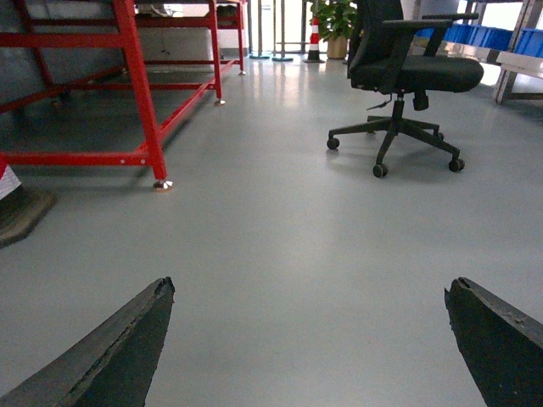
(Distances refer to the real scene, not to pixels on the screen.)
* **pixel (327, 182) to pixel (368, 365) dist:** 0.853 m
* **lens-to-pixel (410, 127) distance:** 1.623 m
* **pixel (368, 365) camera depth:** 0.717 m
